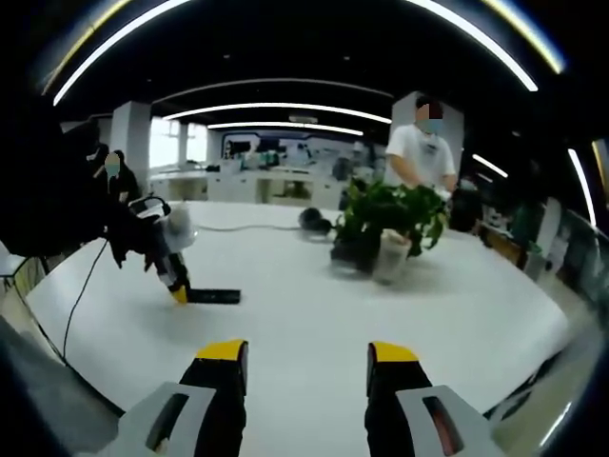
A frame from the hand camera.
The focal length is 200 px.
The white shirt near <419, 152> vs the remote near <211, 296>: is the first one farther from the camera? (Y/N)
Y
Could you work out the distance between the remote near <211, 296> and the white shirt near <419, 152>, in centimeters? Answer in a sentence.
A string stretched from the remote near <211, 296> to the white shirt near <419, 152> would measure 137.5 cm.
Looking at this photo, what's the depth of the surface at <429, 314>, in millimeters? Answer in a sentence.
The z-distance from the camera to the surface at <429, 314> is 398 mm.
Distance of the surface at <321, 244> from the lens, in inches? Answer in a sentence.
From the lens, the surface at <321, 244> is about 28.0 in away.
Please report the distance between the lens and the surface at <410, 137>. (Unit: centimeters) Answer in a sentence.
The estimated depth of the surface at <410, 137> from the camera is 106.6 cm.
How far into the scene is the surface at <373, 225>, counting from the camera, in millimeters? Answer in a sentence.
The surface at <373, 225> sits 534 mm from the camera.
